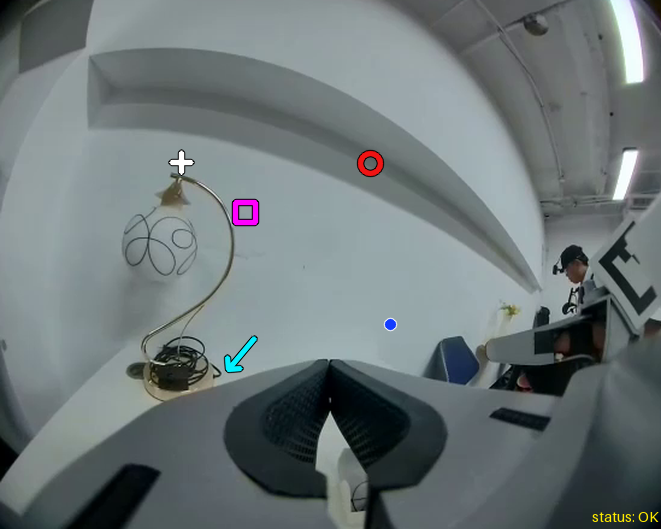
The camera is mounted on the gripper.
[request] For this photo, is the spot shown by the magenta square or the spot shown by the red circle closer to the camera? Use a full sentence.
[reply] Looking at the spot shown by the magenta square and the spot shown by the red circle, the camera sits closer to the spot shown by the magenta square.
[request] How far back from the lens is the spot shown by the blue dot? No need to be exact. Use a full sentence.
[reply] The spot shown by the blue dot lies at roughly 637 mm from the camera.
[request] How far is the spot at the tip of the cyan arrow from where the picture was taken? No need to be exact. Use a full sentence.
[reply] The camera's distance to the spot at the tip of the cyan arrow comes out to 397 mm.
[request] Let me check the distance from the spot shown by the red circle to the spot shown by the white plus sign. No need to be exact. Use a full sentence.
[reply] The real-world distance between the spot shown by the red circle and the spot shown by the white plus sign is approximately 567 mm.
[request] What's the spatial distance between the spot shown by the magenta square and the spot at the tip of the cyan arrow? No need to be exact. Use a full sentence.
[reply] The distance from the spot shown by the magenta square to the spot at the tip of the cyan arrow is 408 mm.
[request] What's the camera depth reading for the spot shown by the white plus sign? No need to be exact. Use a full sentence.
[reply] The spot shown by the white plus sign lies at roughly 347 mm from the camera.
